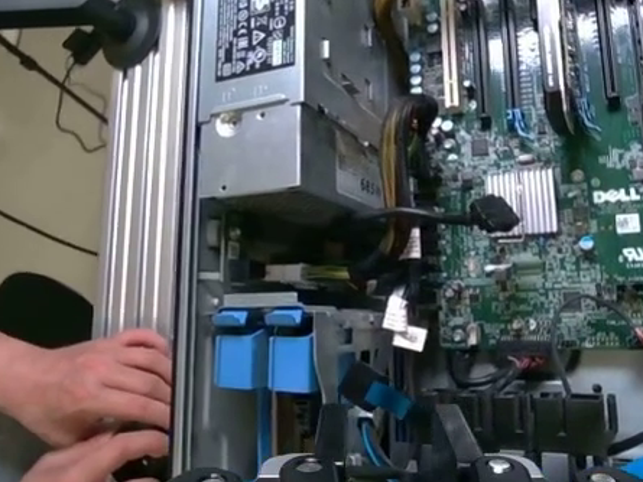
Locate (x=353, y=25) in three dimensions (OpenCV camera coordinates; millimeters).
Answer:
(20, -136, 350)

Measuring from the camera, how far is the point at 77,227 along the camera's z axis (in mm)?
1926

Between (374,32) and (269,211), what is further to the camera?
(374,32)

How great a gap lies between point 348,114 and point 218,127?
77 mm

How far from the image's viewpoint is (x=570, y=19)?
33.2cm

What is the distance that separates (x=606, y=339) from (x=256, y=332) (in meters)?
0.211

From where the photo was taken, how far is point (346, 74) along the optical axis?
0.335m

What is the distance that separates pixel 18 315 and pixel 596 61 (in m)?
1.251

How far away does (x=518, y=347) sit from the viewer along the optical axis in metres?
0.357

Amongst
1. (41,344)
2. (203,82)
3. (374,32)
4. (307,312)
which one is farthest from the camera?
(41,344)

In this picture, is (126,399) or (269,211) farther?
(126,399)

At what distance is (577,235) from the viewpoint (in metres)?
0.352

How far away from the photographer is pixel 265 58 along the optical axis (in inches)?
11.72

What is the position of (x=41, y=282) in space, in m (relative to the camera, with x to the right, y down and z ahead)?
(-0.611, 0.089, 1.272)

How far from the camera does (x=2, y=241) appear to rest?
2102mm

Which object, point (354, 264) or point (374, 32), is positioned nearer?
point (354, 264)

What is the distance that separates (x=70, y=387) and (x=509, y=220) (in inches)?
14.20

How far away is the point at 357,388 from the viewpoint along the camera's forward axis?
0.208 metres

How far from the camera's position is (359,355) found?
12.72 inches

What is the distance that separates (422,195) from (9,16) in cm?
42.9

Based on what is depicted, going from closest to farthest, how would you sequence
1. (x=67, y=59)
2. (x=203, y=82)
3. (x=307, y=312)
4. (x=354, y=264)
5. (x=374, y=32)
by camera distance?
(x=307, y=312)
(x=203, y=82)
(x=354, y=264)
(x=374, y=32)
(x=67, y=59)

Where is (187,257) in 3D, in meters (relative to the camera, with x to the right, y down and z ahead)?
(-0.070, 0.008, 0.302)

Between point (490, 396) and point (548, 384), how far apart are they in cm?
8.8
